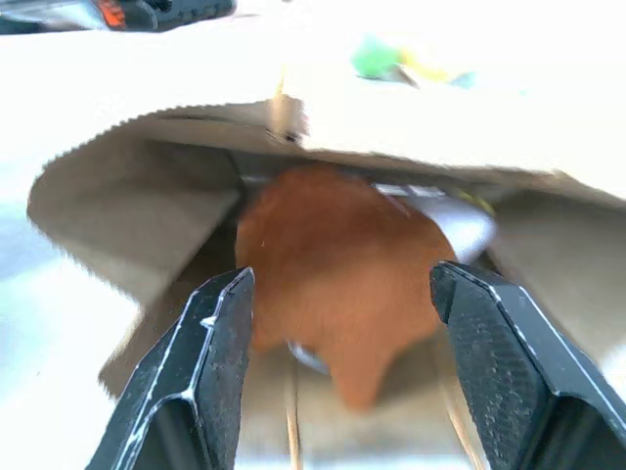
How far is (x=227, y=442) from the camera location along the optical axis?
0.070m

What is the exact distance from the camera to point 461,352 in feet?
0.278

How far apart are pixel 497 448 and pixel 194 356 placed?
2.20 inches

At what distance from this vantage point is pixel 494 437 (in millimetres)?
69

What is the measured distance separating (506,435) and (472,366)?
0.049ft

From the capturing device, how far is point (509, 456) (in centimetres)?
6.5

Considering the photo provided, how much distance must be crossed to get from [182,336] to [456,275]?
0.198 feet

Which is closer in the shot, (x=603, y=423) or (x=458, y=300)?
(x=603, y=423)

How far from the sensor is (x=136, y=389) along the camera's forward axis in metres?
0.061

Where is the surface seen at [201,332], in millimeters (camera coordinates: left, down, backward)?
(19, 17, -68)

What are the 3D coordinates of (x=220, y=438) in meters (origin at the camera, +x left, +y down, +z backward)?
(0.015, 0.035, -0.067)

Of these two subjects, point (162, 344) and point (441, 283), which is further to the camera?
point (441, 283)

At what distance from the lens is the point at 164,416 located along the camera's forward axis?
0.057m

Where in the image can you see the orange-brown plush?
[337, 269]

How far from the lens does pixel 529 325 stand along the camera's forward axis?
0.217ft

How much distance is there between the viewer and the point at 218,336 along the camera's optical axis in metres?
0.069

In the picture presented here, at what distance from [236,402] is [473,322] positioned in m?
0.050
